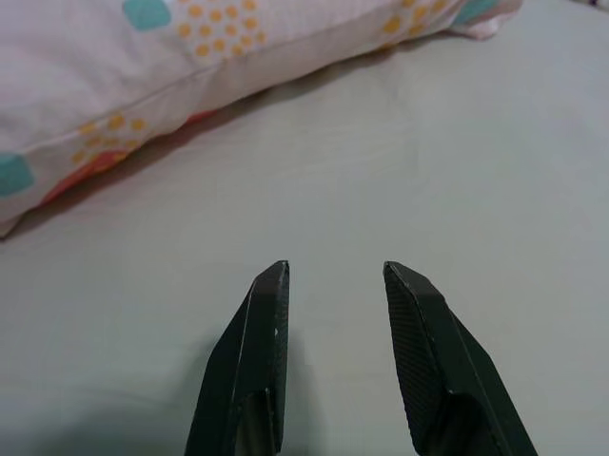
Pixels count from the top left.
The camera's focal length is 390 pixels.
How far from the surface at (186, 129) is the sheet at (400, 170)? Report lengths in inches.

6.3 in.

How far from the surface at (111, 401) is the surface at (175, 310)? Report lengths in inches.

1.9 in.

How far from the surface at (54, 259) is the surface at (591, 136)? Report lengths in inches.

15.4 in.

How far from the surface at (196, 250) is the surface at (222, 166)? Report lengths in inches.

2.7 in.

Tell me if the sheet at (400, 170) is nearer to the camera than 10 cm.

No.

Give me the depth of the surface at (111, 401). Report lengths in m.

0.177 m.

